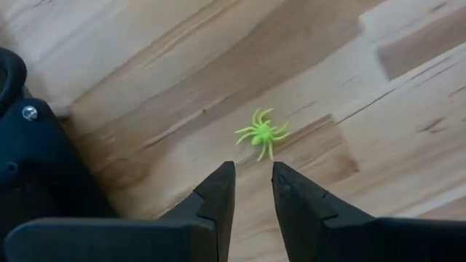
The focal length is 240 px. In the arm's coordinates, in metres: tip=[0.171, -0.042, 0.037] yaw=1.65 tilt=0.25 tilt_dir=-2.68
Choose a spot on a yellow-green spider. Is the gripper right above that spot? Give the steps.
Yellow-green spider: at (266, 135)
Spot straight below the gripper: (256, 151)
Gap right in the picture ≈ 0.006 m
Gap up in the picture ≈ 0.012 m
Picture right, in the arm's axes = (cos(yaw), sin(yaw)) = (cos(1.65), sin(1.65)) = (-0.079, 0.997)
Picture up, in the arm's axes = (-sin(yaw), cos(yaw)) = (-0.997, -0.079)
Move = gap right * picture right + gap up * picture up = 0.006 * (-0.079, 0.997) + 0.012 * (-0.997, -0.079) = (-0.012, 0.005) m
New position = tip + move = (0.171, -0.042) + (-0.012, 0.005) = (0.159, -0.037) m
Distance to move = sqrt((-0.012)^2 + 0.005^2) = 0.013 m
Lined up (within 0.02 m)? 0.013 < 0.02, so yes
